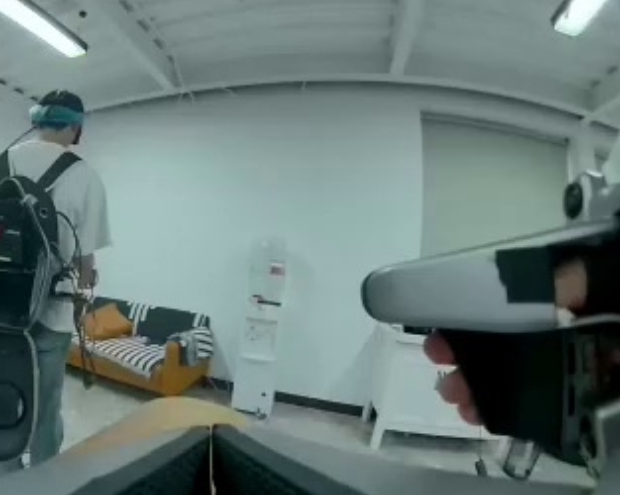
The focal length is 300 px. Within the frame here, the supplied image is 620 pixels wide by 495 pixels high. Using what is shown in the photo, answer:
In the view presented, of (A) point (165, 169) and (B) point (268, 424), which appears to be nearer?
(B) point (268, 424)

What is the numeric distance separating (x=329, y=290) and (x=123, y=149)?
2276mm

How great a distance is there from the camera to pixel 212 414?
3.348 feet

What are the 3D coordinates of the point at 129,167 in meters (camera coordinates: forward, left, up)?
(2.407, 1.614, 0.806)

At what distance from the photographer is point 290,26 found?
1962 mm

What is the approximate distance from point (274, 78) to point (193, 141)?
857mm

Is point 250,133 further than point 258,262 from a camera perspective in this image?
Yes

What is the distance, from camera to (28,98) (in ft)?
7.124

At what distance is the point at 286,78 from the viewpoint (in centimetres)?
228.0

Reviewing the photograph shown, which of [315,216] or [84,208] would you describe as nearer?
[84,208]

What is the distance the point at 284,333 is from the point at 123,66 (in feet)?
8.718

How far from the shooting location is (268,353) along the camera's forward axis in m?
1.937

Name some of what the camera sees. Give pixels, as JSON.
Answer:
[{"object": "black backpack", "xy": [20, 292]}]

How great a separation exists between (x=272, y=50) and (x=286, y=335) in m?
2.241

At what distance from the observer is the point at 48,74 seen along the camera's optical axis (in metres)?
1.919

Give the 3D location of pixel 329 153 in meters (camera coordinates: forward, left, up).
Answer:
(2.370, -0.169, 0.726)

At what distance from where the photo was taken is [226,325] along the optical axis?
224.2 centimetres

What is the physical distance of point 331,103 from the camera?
2416mm
